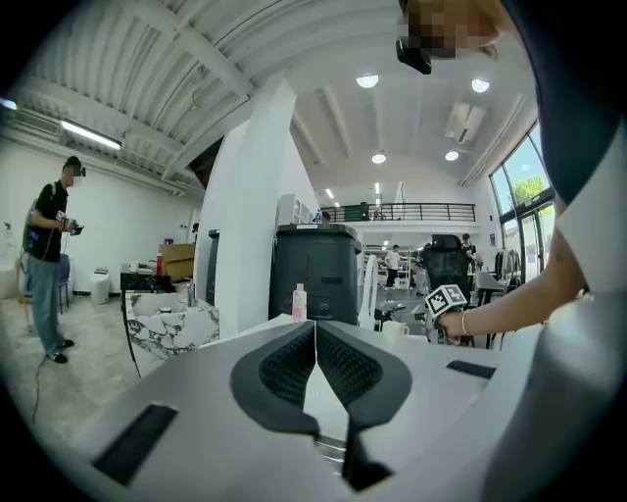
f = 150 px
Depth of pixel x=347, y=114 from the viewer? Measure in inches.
Around 152 inches.
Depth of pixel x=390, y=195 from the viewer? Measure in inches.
Around 234 inches.
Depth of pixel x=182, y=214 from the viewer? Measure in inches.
Around 114 inches.
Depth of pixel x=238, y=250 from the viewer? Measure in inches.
Around 27 inches.
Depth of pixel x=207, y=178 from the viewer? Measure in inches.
Around 89 inches.
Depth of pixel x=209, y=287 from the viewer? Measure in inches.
Around 44 inches.
